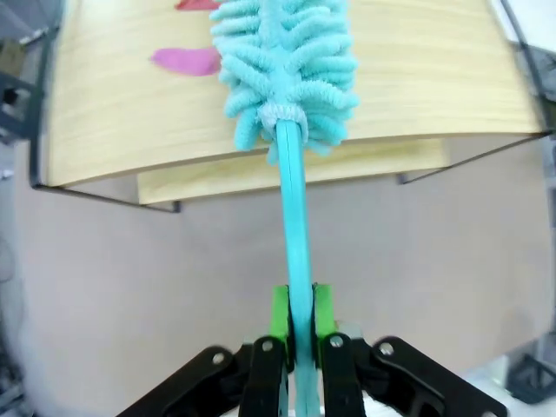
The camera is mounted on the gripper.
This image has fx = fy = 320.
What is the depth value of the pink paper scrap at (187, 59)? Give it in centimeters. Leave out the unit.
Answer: 18.8
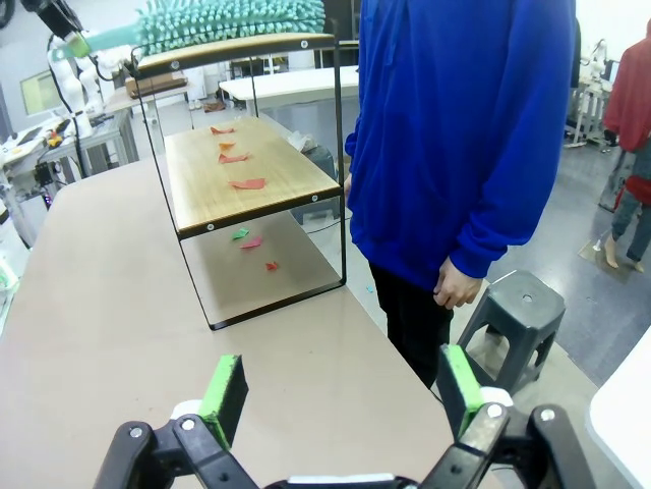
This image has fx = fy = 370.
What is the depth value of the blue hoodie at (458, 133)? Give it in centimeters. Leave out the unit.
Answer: 48.1
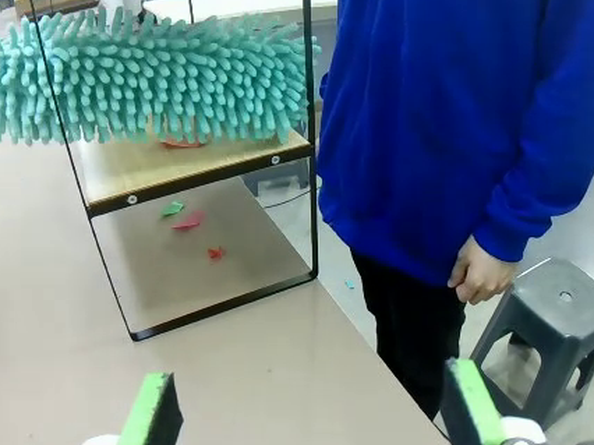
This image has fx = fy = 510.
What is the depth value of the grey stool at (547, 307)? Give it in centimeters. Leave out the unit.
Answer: 108.0
